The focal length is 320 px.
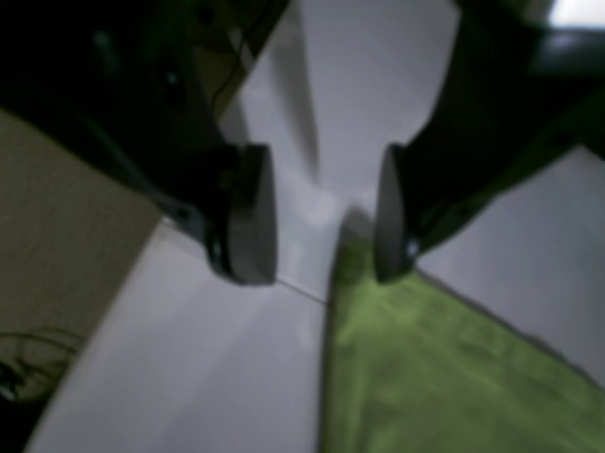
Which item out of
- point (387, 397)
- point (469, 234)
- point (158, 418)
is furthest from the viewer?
point (469, 234)

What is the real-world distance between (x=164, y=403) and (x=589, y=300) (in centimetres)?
33.0

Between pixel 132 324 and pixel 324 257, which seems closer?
pixel 132 324

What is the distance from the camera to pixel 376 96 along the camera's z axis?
0.20 metres

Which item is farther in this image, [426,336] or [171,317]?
[426,336]

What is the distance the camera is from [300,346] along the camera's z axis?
0.400 feet

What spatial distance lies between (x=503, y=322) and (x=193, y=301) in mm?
182

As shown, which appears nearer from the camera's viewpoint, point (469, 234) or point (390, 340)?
point (390, 340)

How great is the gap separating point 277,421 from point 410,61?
239 mm

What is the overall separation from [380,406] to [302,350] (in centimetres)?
4.3

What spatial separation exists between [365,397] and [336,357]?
0.02m

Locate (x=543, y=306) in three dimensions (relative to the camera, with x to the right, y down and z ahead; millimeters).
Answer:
(169, 56, 227)

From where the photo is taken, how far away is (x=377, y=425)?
0.13m

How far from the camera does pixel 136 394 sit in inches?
3.71

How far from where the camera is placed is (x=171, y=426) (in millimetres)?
96

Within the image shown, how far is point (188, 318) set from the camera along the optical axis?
0.11 meters

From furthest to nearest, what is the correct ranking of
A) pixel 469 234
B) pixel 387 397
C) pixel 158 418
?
pixel 469 234 > pixel 387 397 > pixel 158 418

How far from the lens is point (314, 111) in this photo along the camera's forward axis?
166mm

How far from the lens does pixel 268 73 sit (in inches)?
6.16

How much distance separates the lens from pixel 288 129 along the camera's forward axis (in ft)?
0.50

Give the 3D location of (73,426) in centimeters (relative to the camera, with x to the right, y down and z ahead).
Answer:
(-5.6, 4.9, 8.6)

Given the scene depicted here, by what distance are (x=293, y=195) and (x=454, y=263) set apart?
0.11 m

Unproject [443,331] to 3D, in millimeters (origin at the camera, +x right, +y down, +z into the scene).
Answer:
(71, 54, 164)
